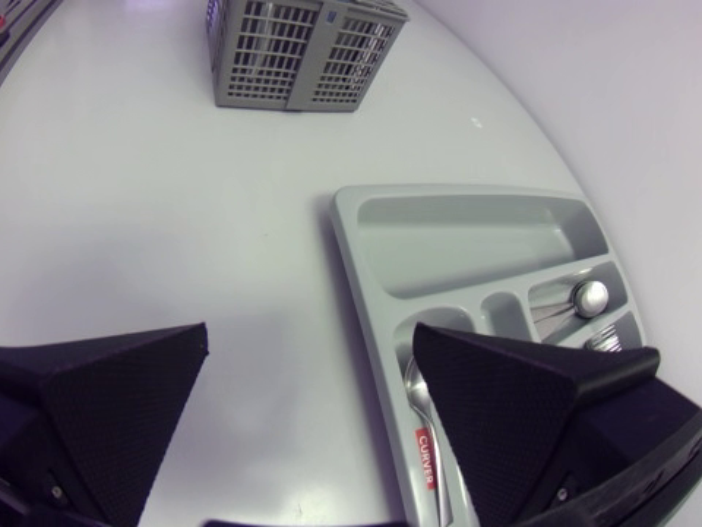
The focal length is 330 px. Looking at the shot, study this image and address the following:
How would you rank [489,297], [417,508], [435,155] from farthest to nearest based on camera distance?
[435,155], [489,297], [417,508]

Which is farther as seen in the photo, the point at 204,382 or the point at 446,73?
the point at 446,73

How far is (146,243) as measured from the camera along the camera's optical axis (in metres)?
0.18

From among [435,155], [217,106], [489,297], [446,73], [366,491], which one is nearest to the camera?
[366,491]

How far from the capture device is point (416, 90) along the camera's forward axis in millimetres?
404

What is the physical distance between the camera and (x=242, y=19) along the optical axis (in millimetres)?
181

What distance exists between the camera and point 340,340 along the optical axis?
0.664 ft

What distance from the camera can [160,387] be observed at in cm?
6.7

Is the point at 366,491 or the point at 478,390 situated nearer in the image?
the point at 478,390

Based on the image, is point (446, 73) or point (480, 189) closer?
point (480, 189)

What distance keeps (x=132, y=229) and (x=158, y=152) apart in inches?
2.72

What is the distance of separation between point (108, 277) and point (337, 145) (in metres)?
0.21

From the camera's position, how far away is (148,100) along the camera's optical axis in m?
0.23

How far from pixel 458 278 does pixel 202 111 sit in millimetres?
257

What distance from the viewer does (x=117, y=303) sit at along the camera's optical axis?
155mm

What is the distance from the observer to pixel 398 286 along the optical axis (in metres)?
0.24

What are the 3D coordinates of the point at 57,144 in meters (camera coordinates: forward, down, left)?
(0.173, -0.093, 0.229)

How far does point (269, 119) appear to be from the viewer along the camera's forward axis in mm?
267

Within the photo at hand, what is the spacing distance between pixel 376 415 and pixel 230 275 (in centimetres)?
12.3

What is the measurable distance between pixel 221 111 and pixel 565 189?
0.53m

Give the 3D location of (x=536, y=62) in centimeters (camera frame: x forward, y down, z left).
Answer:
(54.2, -42.2, -41.7)

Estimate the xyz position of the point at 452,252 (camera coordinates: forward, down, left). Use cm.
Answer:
(27.5, -0.9, -8.7)

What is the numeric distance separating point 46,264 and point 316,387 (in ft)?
0.61
